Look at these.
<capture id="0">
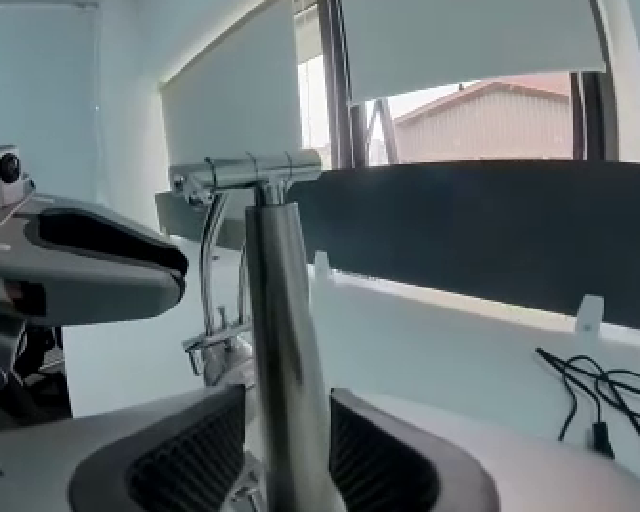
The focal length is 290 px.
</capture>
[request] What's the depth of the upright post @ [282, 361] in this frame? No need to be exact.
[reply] 10 centimetres
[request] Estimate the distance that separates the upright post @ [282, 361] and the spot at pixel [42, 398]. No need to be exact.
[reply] 174 centimetres
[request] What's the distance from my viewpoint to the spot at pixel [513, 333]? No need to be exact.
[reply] 40 centimetres
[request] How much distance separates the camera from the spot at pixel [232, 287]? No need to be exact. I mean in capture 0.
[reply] 67 centimetres
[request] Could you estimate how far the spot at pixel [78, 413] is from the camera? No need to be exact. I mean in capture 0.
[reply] 26 centimetres
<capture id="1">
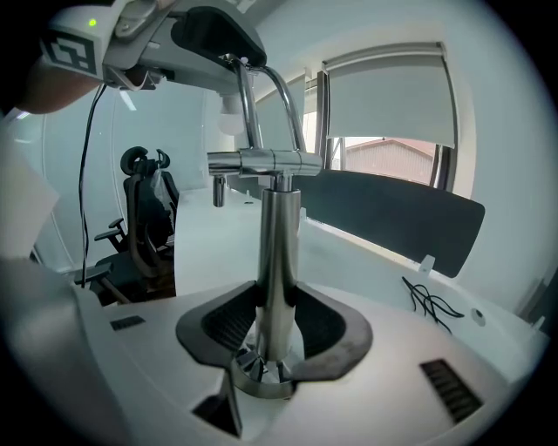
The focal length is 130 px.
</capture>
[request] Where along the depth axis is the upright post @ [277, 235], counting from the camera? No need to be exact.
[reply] 8 centimetres
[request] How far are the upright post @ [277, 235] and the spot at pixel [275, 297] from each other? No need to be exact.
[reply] 4 centimetres
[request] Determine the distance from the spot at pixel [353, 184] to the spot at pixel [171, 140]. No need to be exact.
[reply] 196 centimetres
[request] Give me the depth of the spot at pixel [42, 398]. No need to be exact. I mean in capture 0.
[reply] 97 centimetres
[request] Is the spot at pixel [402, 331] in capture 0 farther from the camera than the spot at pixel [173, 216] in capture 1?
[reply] nope
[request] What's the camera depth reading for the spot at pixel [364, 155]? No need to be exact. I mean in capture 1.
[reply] 84 centimetres
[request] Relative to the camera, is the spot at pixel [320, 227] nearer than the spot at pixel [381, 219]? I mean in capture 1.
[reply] nope
